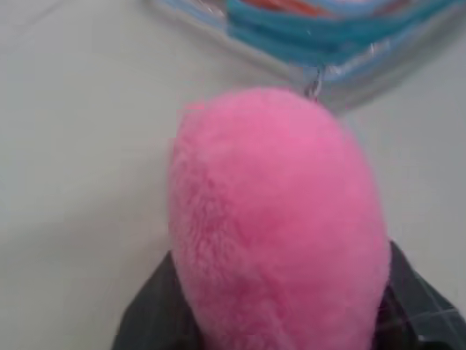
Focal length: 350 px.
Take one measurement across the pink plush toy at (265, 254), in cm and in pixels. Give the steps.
Physical size ≈ 4.0 cm
Edges: (173, 254), (388, 254)
Size in pixels = 388 - 173 = 215 px
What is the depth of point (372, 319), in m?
0.061
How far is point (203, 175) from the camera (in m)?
0.063
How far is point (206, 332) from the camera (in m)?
0.061
